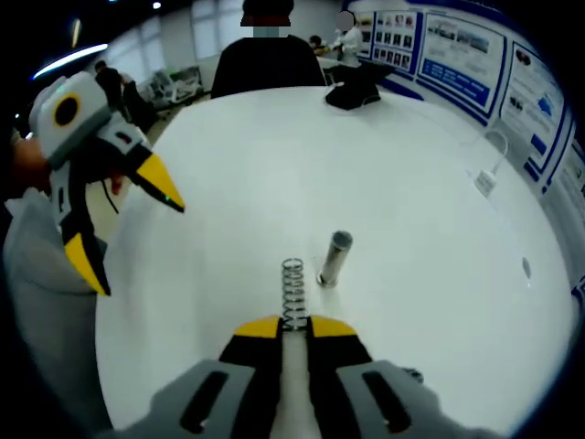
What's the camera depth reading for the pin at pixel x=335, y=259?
10.5 cm.
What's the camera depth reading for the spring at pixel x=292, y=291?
13.6 cm.
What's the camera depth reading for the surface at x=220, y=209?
18.4 cm.
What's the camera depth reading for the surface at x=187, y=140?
28.7 cm.
